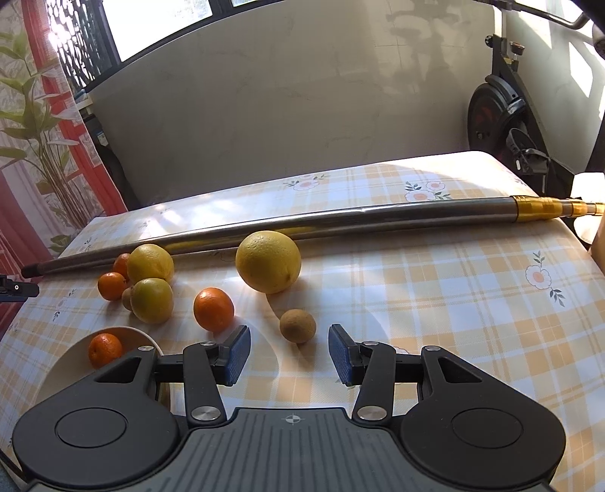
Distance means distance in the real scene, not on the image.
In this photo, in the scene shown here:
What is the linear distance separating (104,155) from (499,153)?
201.3cm

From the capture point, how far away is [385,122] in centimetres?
119.3

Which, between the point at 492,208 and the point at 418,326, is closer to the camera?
the point at 418,326

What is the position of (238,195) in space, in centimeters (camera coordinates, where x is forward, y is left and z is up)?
(45.5, 8.4, 11.5)

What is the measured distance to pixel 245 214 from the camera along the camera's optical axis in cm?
39.4

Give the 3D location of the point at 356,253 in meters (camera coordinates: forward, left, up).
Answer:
(0.274, -0.067, 0.011)

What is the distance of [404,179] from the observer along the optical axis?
14.34 inches

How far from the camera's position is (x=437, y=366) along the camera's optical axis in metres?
0.074

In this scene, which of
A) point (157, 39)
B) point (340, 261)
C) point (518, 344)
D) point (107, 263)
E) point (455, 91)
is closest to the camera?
point (518, 344)

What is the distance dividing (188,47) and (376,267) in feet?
4.776

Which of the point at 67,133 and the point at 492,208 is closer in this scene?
the point at 492,208

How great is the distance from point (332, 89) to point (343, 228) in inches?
45.67

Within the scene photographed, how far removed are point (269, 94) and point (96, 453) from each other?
56.55 inches

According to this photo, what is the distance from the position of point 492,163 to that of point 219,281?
1.490 ft

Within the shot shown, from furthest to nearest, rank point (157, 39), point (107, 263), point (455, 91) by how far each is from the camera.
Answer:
1. point (157, 39)
2. point (455, 91)
3. point (107, 263)

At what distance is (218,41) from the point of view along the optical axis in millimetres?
1009

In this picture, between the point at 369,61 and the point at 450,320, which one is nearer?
the point at 450,320

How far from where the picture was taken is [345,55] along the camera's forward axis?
3.289 ft

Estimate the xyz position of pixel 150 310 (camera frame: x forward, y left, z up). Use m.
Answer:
(0.247, 0.133, -0.044)

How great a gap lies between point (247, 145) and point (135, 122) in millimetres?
720

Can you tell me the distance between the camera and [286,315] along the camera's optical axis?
8.31 inches

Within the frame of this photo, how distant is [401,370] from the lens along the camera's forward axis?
8.5 cm

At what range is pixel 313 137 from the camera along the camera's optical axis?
130.7cm
